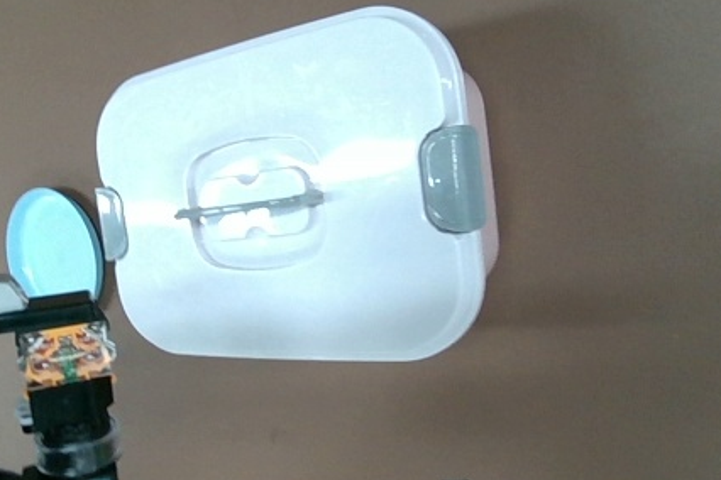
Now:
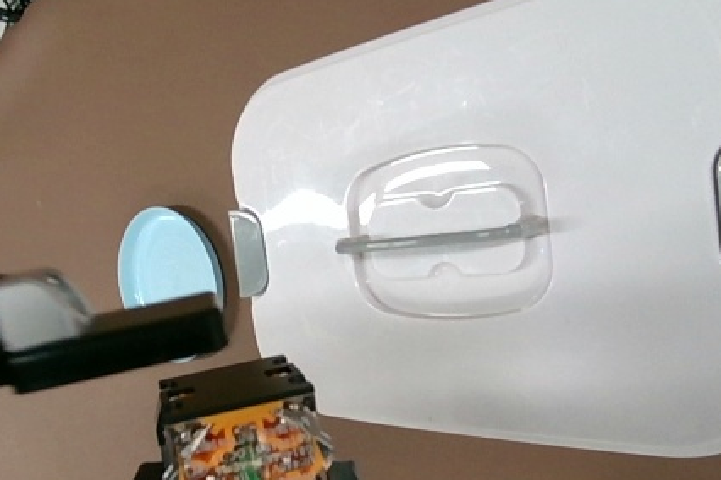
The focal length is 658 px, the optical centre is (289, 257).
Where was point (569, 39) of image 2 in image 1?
[330, 62]
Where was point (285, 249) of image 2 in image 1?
[140, 219]
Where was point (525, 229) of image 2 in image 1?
[306, 199]
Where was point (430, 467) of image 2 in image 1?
[273, 403]
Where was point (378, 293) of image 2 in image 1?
[210, 251]
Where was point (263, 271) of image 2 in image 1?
[123, 238]
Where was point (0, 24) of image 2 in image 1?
out of view
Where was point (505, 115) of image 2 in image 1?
[292, 116]
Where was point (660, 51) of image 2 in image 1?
[385, 74]
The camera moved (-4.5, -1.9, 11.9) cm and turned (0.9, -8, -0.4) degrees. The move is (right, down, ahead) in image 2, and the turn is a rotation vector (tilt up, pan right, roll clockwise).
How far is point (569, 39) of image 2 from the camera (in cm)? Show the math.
In image 1: (330, 62)
Lens distortion: small
Without the rotation = (330, 62) rotated by (-0.9, 8, 0.4) degrees = (425, 70)
Disparity in x = 425 − 569 = -144 px
Pixels from centre = 425 − 289 = 136 px
Depth = (focal length × move right − pixels from centre × move ahead) ÷ disparity = (658 × (-4.5) − 136 × 11.9) ÷ (-144) = (-2961 − 1618.4) ÷ (-144) = -4579.4 ÷ (-144) = 31.8 cm
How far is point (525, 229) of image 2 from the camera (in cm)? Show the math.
In image 1: (306, 199)
Lens distortion: small
Without the rotation = (306, 199) rotated by (-0.9, 8, 0.4) degrees = (399, 209)
Disparity in x = 399 − 525 = -126 px
Pixels from centre = 399 − 289 = 110 px
Depth = (focal length × move right − pixels from centre × move ahead) ÷ disparity = (658 × (-4.5) − 110 × 11.9) ÷ (-126) = (-2961 − 1309) ÷ (-126) = -4270 ÷ (-126) = 33.9 cm
